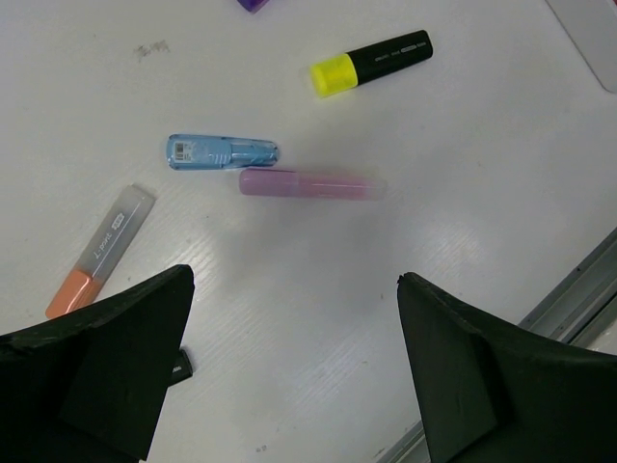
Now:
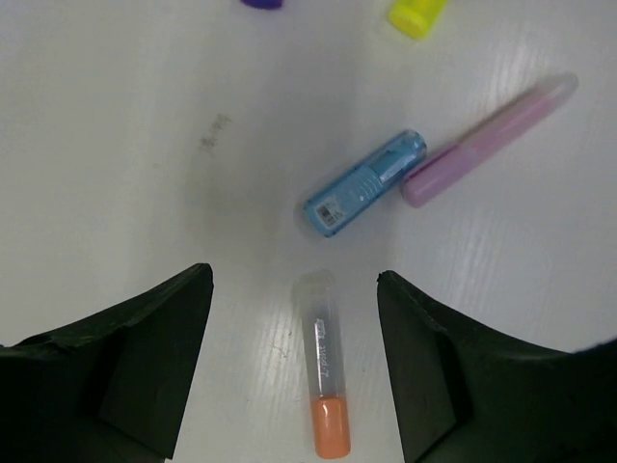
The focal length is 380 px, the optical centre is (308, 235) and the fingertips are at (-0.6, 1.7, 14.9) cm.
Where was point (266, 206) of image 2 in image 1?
[148, 119]
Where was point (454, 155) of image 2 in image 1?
[282, 176]
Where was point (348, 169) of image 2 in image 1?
[218, 136]
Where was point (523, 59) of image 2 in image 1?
[368, 154]
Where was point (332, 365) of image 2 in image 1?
[108, 253]
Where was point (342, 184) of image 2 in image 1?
[205, 140]
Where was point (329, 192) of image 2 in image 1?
[193, 139]
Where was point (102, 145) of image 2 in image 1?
out of view
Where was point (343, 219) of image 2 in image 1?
[189, 162]
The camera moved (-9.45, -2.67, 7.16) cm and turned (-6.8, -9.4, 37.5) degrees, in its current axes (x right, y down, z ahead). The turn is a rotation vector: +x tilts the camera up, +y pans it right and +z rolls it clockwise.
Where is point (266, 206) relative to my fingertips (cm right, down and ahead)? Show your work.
In image 1: (148, 119)
Lens distortion: small
Corrected for the turn = (148, 119) rotated by (6.8, 9.4, -37.5) degrees = (161, 180)
Disparity in x = 161 - 266 = -105 px
Pixels from centre = 161 - 308 = -147 px
Depth = (focal length × move right - pixels from centre × move ahead) / disparity = (380 × (-9.45) - (-147) × 7.16) / (-105) = (-3591 - (-1052.52)) / (-105) = -2538.48 / (-105) = 24.2 cm
Right of the camera = (x - centre x) × depth / focal length = (266 - 308) × 24.2 / 380 = -2.7 cm
Down from the camera = (y - centre y) × depth / focal length = (206 - 235) × 24.2 / 380 = -1.8 cm
Offset = (right, down, depth) - fingertips = (-2.7, -1.8, 24.2) - (-0.6, 1.7, 14.9) = (-2.1, -3.5, 9.3) cm
Between the fingers? no
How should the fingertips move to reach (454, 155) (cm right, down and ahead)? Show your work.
In image 1: (282, 176)
Lens distortion: small
Corrected for the turn = (282, 176) rotated by (6.8, 9.4, -37.5) degrees = (295, 141)
Disparity in x = 295 - 454 = -159 px
Pixels from centre = 295 - 308 = -13 px
Depth = (focal length × move right - pixels from centre × move ahead) / disparity = (380 × (-9.45) - (-13) × 7.16) / (-159) = (-3591 - (-93.08)) / (-159) = -3497.92 / (-159) = 22.0 cm
Right of the camera = (x - centre x) × depth / focal length = (454 - 308) × 22.0 / 380 = 8.5 cm
Down from the camera = (y - centre y) × depth / focal length = (155 - 235) × 22.0 / 380 = -4.6 cm
Offset = (right, down, depth) - fingertips = (8.5, -4.6, 22.0) - (-0.6, 1.7, 14.9) = (9.1, -6.3, 7.1) cm
Between the fingers? no
